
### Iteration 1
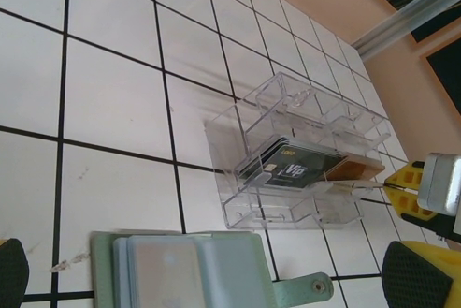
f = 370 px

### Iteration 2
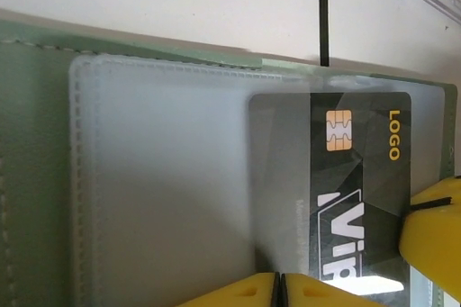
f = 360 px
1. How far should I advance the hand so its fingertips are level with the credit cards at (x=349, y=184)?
Around 0.019 meters
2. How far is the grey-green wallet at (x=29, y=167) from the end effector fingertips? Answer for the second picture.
Around 0.064 meters
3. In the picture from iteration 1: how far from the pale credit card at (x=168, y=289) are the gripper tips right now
Around 0.166 meters
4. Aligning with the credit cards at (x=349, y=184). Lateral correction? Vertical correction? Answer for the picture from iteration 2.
0.019 meters right / 0.021 meters up
